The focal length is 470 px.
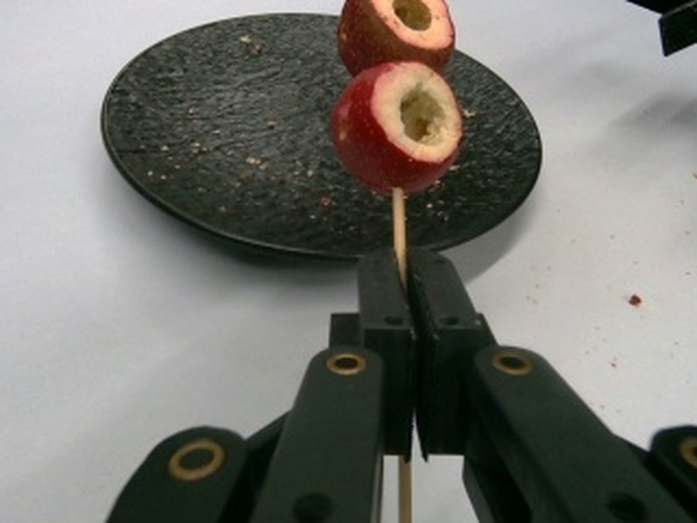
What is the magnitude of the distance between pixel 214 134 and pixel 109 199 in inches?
2.18

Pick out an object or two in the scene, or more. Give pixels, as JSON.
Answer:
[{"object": "thin wooden skewer", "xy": [397, 223]}]

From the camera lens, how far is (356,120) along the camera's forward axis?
0.09m

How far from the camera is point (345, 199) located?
0.20 m

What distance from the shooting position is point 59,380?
0.492 feet

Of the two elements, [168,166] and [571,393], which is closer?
[571,393]

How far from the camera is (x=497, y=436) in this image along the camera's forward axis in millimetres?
63

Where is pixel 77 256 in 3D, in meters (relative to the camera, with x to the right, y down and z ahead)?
(-0.105, -0.002, 0.183)

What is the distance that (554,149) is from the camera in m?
0.27

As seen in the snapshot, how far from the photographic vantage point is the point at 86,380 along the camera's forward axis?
15.1cm

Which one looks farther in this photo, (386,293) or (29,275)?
(29,275)

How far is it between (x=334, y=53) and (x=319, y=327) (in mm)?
189

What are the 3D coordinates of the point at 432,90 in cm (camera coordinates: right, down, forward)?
(1.7, -3.5, 9.7)

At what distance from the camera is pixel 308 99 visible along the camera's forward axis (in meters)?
0.26

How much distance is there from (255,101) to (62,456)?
18.4 centimetres

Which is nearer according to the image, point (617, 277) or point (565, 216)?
point (617, 277)

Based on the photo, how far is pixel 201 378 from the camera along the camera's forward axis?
0.15 m
